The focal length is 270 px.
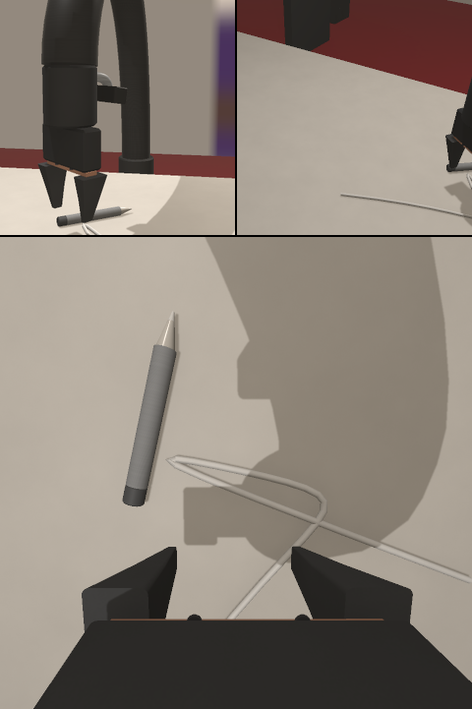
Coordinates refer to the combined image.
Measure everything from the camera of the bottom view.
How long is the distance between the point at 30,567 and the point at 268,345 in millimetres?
238

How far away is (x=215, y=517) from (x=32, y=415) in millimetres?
149

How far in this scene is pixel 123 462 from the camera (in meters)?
0.18

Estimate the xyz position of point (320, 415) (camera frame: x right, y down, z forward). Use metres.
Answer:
(0.057, -0.040, 0.189)

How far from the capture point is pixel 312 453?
0.19 meters

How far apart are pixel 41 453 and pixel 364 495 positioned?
23.3cm

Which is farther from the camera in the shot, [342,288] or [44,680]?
[44,680]

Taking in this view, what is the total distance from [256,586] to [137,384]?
0.552 feet

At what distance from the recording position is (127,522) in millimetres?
191

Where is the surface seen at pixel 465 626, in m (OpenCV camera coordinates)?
(0.172, 0.116, 0.217)

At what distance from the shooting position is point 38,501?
18.5cm

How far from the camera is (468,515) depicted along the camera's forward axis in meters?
0.20

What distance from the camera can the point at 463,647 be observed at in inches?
8.63

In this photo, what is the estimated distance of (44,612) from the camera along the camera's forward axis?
19.6 centimetres

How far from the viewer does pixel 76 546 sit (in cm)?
19.1
